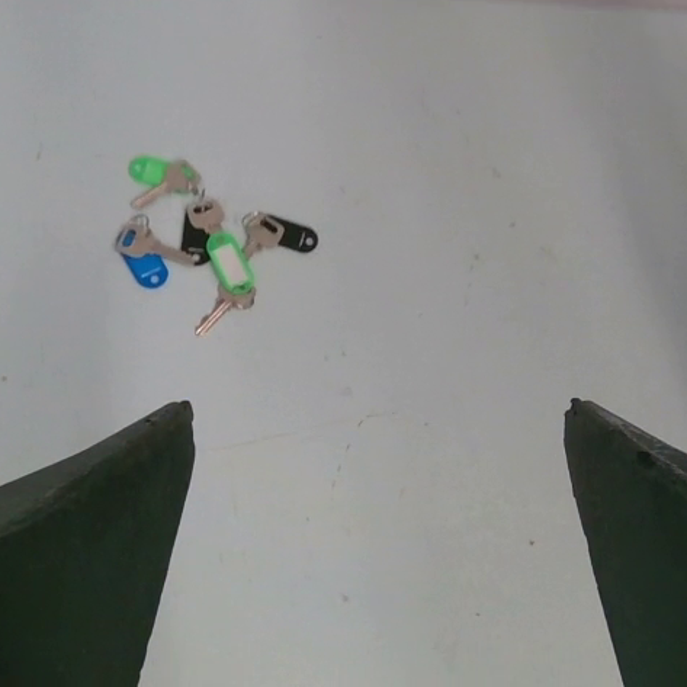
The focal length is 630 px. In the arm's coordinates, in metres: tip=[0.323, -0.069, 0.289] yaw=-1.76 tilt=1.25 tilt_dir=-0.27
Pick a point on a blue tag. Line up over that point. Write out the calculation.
Blue tag: at (148, 269)
Where the gripper would land: (287, 520)
Error right in the image ≈ -0.105 m
Error up in the image ≈ 0.165 m
Image right, in the arm's axes = (cos(yaw), sin(yaw)) = (cos(-1.76), sin(-1.76)) = (-0.188, -0.982)
Image up, in the arm's axes = (-sin(yaw), cos(yaw)) = (0.982, -0.188)
Move = error right × image right + error up × image up = -0.105 × (-0.188, -0.982) + 0.165 × (0.982, -0.188) = (0.182, 0.072) m
Goal = tip + move = (0.323, -0.069) + (0.182, 0.072) = (0.505, 0.003) m
Length of the move = √(0.182² + 0.072²) = 0.196 m
Lined up already (within 0.02 m)? 0.196 ≥ 0.02, so no
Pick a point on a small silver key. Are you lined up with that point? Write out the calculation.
Small silver key: at (183, 179)
Where the gripper would land: (287, 520)
Error right in the image ≈ -0.090 m
Error up in the image ≈ 0.239 m
Image right, in the arm's axes = (cos(yaw), sin(yaw)) = (cos(-1.76), sin(-1.76)) = (-0.188, -0.982)
Image up, in the arm's axes = (-sin(yaw), cos(yaw)) = (0.982, -0.188)
Move = error right × image right + error up × image up = -0.090 × (-0.188, -0.982) + 0.239 × (0.982, -0.188) = (0.252, 0.043) m
Goal = tip + move = (0.323, -0.069) + (0.252, 0.043) = (0.575, -0.026) m
Length of the move = √(0.252² + 0.043²) = 0.256 m
Lined up (within 0.02 m)? 0.256 ≥ 0.02, so no
